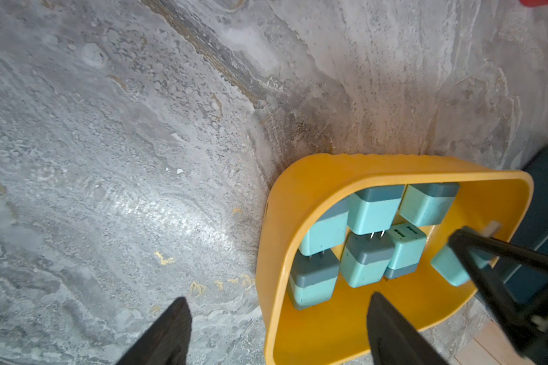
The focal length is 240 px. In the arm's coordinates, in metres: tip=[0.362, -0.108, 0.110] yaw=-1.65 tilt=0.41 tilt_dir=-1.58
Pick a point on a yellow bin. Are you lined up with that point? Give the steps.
Yellow bin: at (317, 337)
Spot straight below the gripper: (227, 188)
Error right in the picture ≈ 0.053 m
Error up in the picture ≈ -0.119 m
Picture right, in the arm's axes = (cos(yaw), sin(yaw)) = (cos(-1.65), sin(-1.65)) = (-0.079, -0.997)
Picture up, in the arm's axes = (-sin(yaw), cos(yaw)) = (0.997, -0.079)
Move = error right × picture right + error up × picture up = 0.053 × (-0.079, -0.997) + (-0.119) × (0.997, -0.079) = (-0.123, -0.043) m
Goal = tip + move = (0.362, -0.108) + (-0.123, -0.043) = (0.239, -0.151) m
Distance to move = √((-0.123)² + (-0.043)²) = 0.130 m
Lined up (within 0.02 m)? 0.130 ≥ 0.02, so no
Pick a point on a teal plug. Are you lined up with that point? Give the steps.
Teal plug: at (367, 253)
Spot straight below the gripper: (227, 188)
Error right in the picture ≈ 0.113 m
Error up in the picture ≈ -0.072 m
Picture right, in the arm's axes = (cos(yaw), sin(yaw)) = (cos(-1.65), sin(-1.65)) = (-0.079, -0.997)
Picture up, in the arm's axes = (-sin(yaw), cos(yaw)) = (0.997, -0.079)
Move = error right × picture right + error up × picture up = 0.113 × (-0.079, -0.997) + (-0.072) × (0.997, -0.079) = (-0.081, -0.107) m
Goal = tip + move = (0.362, -0.108) + (-0.081, -0.107) = (0.281, -0.215) m
Distance to move = √((-0.081)² + (-0.107)²) = 0.134 m
Lined up (within 0.02 m)? 0.134 ≥ 0.02, so no
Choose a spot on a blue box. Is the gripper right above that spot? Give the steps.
Blue box: at (326, 233)
Spot straight below the gripper: (227, 188)
Error right in the picture ≈ 0.066 m
Error up in the picture ≈ -0.036 m
Picture right, in the arm's axes = (cos(yaw), sin(yaw)) = (cos(-1.65), sin(-1.65)) = (-0.079, -0.997)
Picture up, in the arm's axes = (-sin(yaw), cos(yaw)) = (0.997, -0.079)
Move = error right × picture right + error up × picture up = 0.066 × (-0.079, -0.997) + (-0.036) × (0.997, -0.079) = (-0.041, -0.063) m
Goal = tip + move = (0.362, -0.108) + (-0.041, -0.063) = (0.321, -0.171) m
Distance to move = √((-0.041)² + (-0.063)²) = 0.075 m
Lined up (within 0.02 m)? 0.075 ≥ 0.02, so no
